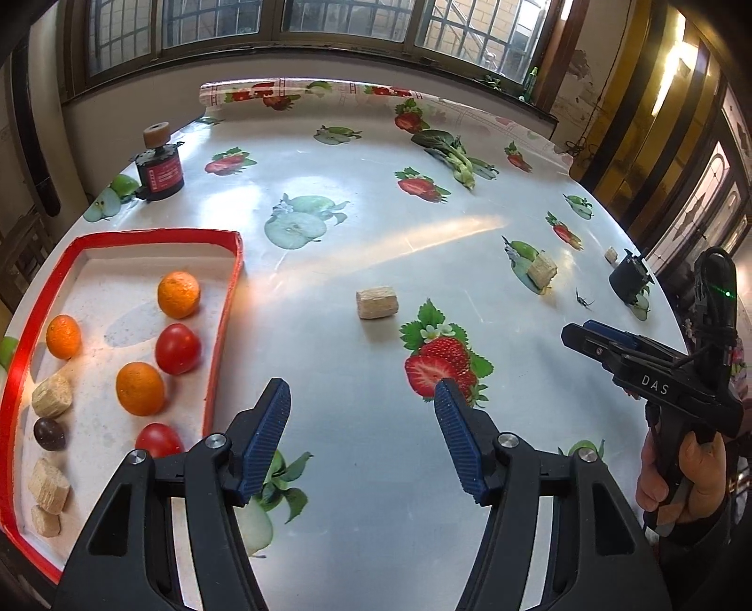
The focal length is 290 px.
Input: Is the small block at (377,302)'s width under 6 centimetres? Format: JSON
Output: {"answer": true}
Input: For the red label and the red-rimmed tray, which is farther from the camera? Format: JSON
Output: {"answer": "red label"}
